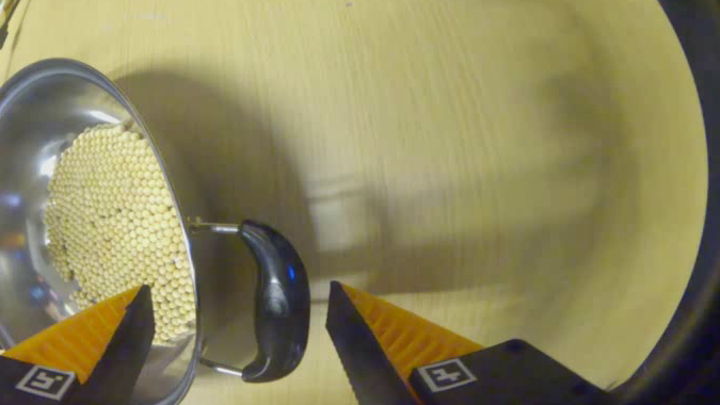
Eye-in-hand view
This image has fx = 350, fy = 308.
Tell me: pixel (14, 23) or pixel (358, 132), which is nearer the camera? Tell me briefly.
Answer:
Pixel (358, 132) is the nearer one.
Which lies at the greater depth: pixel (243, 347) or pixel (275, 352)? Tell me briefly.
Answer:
Pixel (243, 347) is the more distant one.
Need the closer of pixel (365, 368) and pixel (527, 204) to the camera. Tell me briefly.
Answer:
pixel (365, 368)
